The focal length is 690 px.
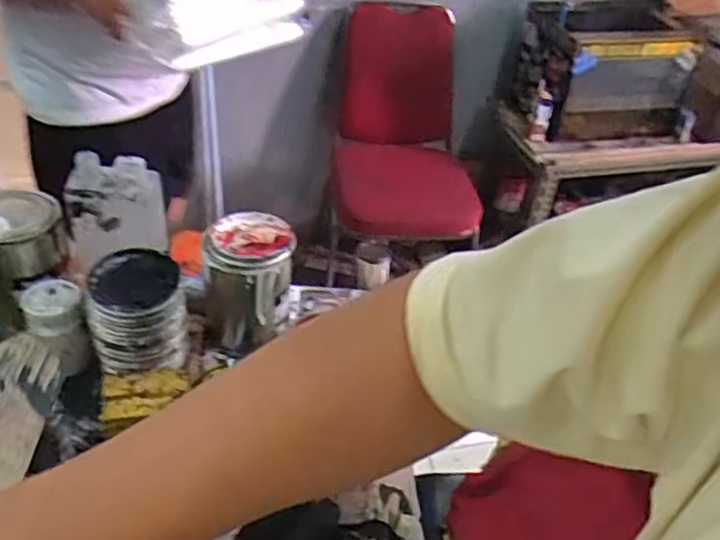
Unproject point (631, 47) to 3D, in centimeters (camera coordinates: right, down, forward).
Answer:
(78.5, -64.4, 199.1)

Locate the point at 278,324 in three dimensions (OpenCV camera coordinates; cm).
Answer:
(-10.5, 7.0, 89.2)

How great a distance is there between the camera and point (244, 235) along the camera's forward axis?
2.730 ft

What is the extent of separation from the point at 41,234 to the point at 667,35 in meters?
1.910

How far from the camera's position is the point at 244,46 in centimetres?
124.0

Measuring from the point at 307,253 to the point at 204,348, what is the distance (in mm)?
1739

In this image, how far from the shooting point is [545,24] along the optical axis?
2.100 meters

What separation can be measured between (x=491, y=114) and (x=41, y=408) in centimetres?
206.8

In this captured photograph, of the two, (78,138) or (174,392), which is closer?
(174,392)

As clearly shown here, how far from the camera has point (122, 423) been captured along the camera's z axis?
759 millimetres

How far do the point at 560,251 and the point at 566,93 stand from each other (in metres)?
1.878

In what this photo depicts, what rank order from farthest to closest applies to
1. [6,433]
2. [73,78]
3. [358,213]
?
[358,213], [73,78], [6,433]

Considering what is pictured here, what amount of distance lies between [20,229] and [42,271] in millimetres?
66

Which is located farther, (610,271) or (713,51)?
(713,51)

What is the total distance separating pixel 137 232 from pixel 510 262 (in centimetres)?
60.5

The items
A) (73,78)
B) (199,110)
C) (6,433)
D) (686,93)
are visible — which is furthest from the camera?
(686,93)

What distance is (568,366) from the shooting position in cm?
27.9

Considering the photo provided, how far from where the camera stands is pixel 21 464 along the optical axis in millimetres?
381

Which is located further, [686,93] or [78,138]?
[686,93]

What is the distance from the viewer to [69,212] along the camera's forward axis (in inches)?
31.92

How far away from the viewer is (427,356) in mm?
323

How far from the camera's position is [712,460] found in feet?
0.859

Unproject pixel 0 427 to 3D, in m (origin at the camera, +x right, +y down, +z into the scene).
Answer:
(-0.196, 0.086, 0.381)
